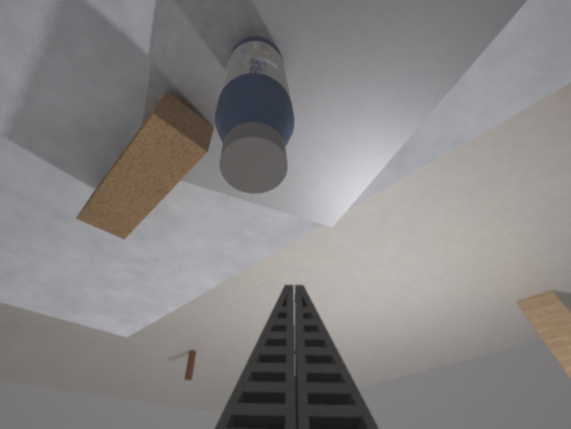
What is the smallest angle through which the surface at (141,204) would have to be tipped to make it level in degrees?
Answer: 0°
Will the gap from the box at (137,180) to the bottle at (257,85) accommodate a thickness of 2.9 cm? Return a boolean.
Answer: True
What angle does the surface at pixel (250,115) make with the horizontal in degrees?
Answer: 72°
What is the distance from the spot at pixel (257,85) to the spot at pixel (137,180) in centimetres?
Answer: 15.6 cm
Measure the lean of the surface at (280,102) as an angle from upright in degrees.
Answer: 18°
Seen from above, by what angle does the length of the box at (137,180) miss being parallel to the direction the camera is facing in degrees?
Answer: 50°
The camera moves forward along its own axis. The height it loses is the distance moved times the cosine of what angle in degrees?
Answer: 45°
